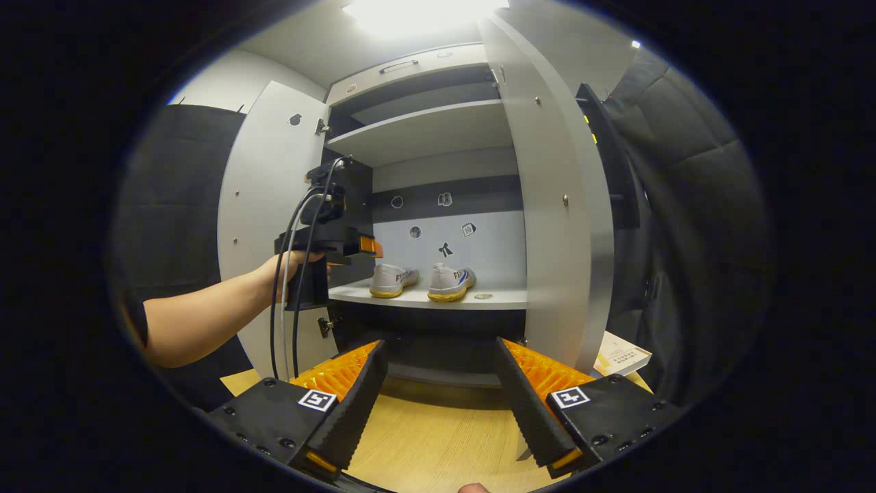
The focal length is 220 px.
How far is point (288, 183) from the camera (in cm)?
38.6
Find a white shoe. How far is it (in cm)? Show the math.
Location: (452, 281)
Edges: (430, 280), (468, 287)
Size in pixels = √((468 − 430)² + (287 − 280)²) = 39 px
Actual size ≈ 7.2 cm
Depth = focal length × actual size ÷ size in pixels = 220 × 7.2 ÷ 39 = 40.6 cm
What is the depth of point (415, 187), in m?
0.676
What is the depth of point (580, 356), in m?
0.099
